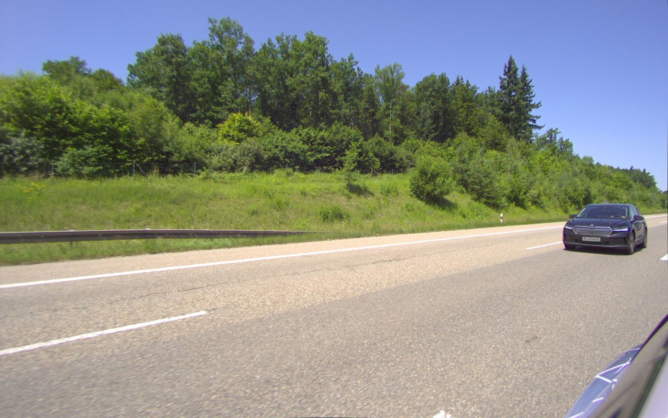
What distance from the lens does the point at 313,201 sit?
21.8 metres

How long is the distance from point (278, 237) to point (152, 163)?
16.5 metres

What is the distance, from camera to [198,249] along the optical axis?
11622 mm

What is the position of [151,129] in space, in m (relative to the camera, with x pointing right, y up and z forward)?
(-12.43, 5.04, 24.06)

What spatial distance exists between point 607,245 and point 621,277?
4.80 meters

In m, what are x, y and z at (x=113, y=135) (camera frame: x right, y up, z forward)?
(-13.80, 4.27, 22.07)

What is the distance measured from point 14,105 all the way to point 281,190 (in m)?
15.0

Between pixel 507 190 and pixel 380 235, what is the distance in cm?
2742

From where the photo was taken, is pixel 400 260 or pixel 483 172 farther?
pixel 483 172

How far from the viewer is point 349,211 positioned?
73.8 feet

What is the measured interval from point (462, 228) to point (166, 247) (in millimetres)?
18227

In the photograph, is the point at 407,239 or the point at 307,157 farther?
the point at 307,157

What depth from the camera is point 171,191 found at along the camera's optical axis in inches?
677

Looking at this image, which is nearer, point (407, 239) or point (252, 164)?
point (407, 239)

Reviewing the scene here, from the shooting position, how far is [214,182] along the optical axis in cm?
2093

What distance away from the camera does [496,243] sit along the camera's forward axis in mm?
13629

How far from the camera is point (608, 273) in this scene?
7585 mm

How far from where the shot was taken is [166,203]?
16.1m

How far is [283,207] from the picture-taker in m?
19.4

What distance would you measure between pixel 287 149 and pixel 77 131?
15.2 meters

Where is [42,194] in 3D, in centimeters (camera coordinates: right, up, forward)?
(-1145, 42, 1378)

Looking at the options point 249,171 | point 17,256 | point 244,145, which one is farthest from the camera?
point 244,145

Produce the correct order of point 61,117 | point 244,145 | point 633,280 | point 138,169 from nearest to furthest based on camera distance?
point 633,280 → point 61,117 → point 138,169 → point 244,145
